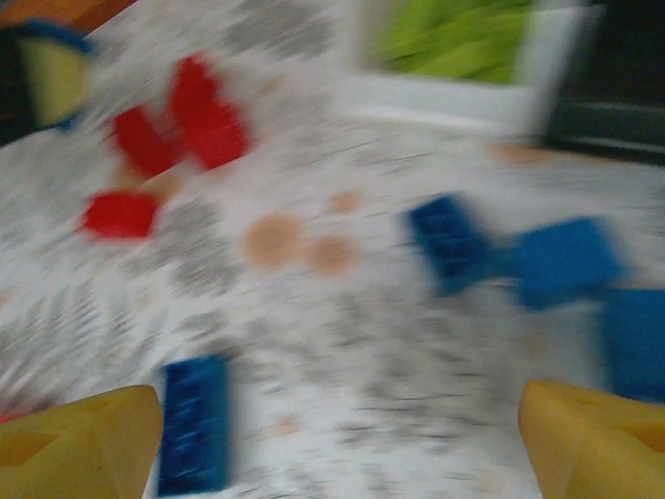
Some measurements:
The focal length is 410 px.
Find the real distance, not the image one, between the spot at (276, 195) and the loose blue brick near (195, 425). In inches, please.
5.9 in.

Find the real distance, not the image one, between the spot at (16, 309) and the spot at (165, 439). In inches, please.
6.9 in.

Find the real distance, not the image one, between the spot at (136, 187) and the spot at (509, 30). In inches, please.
11.3 in.

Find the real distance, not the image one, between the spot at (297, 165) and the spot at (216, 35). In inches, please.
7.5 in.

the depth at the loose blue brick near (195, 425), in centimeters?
20.3 cm.

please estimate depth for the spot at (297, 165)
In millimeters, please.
285 mm.

